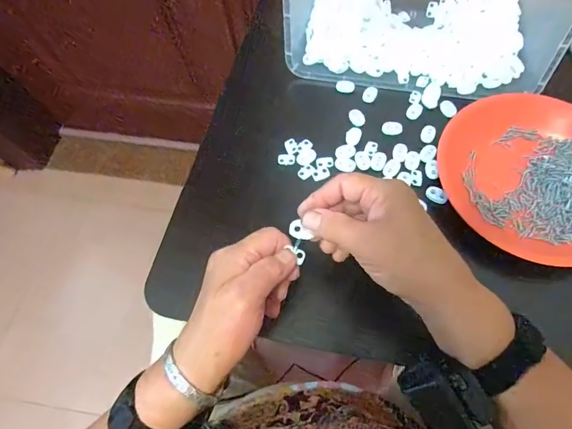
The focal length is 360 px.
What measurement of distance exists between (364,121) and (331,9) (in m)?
0.159

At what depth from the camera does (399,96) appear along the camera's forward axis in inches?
16.55

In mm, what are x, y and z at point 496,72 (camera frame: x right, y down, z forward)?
(250, -169, 407)

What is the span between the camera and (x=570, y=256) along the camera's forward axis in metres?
0.305

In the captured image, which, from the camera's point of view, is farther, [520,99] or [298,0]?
[298,0]

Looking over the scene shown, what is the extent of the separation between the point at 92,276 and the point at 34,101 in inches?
23.76

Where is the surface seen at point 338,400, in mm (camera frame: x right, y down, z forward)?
(53, 183, 351)

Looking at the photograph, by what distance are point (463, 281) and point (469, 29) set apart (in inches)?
14.72

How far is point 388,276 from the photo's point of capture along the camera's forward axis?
0.237 metres

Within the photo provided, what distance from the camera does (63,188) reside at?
4.243ft

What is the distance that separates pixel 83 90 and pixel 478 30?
1.339 metres

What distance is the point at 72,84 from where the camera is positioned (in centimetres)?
131.1

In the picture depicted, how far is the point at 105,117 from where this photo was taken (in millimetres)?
1447

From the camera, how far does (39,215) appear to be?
4.282 ft

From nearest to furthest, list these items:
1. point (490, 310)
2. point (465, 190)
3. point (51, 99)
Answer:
point (490, 310)
point (465, 190)
point (51, 99)

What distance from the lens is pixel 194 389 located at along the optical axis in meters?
0.249

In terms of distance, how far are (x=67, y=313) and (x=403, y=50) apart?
52.56 inches

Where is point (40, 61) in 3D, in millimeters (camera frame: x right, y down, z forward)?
(-753, -475, 1188)

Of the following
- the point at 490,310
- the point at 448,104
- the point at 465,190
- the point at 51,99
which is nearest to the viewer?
the point at 490,310

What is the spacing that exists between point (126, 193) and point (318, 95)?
3.514ft

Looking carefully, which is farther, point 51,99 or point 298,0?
point 51,99

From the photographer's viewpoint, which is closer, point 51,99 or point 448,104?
point 448,104

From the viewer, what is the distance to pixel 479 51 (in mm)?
426
